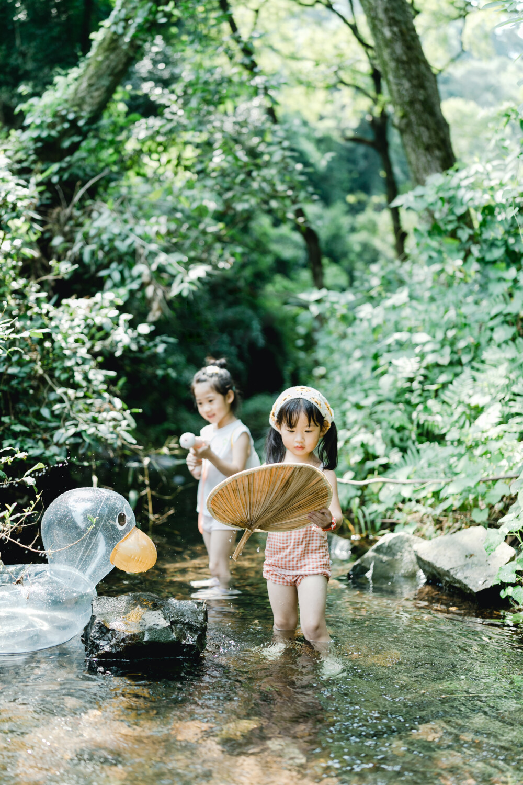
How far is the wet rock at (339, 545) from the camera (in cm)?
520.3
